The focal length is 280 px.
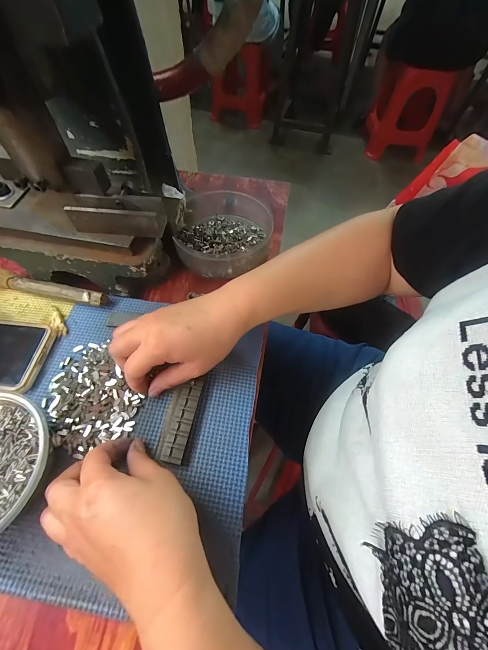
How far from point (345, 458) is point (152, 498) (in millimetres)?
187

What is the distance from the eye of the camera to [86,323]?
329 millimetres

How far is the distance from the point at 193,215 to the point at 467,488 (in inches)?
16.88

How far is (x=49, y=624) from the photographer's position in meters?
0.207

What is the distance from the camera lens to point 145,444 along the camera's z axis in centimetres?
26.2

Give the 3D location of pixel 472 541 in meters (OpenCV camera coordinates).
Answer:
(0.108, 0.102, 0.132)

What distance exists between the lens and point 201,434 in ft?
0.875

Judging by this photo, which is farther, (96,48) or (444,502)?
(96,48)

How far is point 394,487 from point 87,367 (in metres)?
0.286

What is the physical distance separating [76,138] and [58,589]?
0.442m

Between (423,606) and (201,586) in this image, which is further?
(201,586)

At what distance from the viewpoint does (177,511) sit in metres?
0.192

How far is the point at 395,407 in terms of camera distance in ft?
0.615

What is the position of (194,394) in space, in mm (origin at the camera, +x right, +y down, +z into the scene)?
(-49, 69, 277)

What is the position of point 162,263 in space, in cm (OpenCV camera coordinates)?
(-10.7, -8.1, 36.6)

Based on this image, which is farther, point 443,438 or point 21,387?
point 21,387

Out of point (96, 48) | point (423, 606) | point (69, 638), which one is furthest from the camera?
point (96, 48)

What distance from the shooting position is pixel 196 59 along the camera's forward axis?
0.346 meters

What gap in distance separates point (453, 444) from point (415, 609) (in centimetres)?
8.3

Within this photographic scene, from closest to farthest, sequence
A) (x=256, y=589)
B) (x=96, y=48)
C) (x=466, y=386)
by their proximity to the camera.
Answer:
(x=466, y=386) < (x=96, y=48) < (x=256, y=589)

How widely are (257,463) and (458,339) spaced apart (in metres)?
0.873

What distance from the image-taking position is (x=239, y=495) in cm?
24.2

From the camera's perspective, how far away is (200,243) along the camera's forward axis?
1.295 ft
